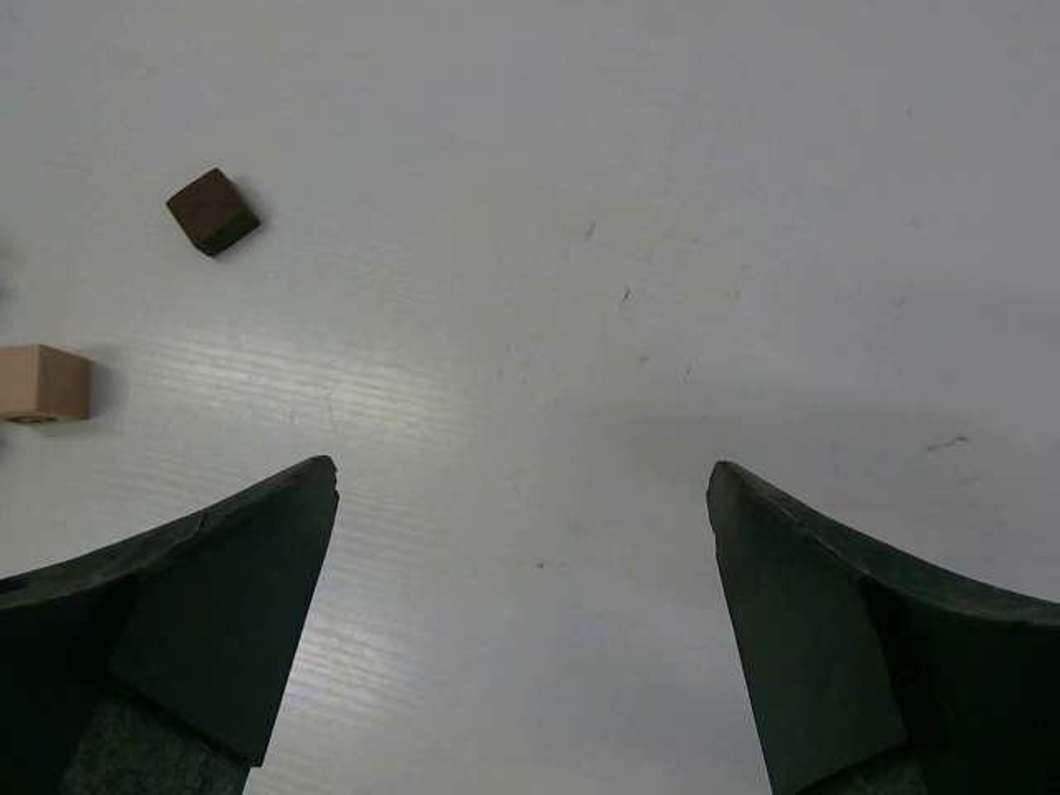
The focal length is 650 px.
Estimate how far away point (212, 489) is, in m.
0.287
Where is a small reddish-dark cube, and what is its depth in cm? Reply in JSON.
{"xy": [216, 216], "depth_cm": 29.4}
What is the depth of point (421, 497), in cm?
28.0
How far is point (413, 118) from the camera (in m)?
0.314
